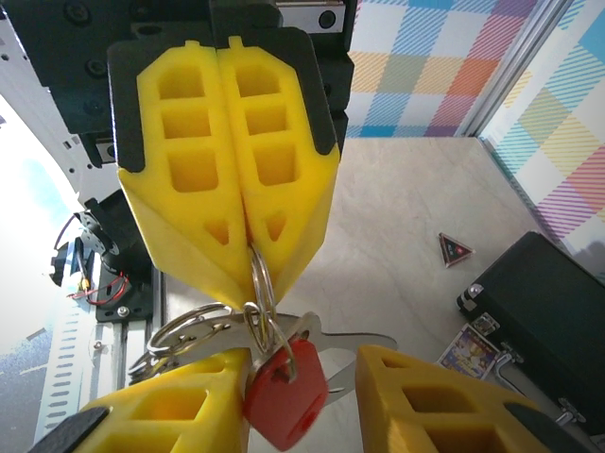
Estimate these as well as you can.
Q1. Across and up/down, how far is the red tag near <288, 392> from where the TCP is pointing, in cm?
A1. 0.4 centimeters to the left / 0.1 centimeters down.

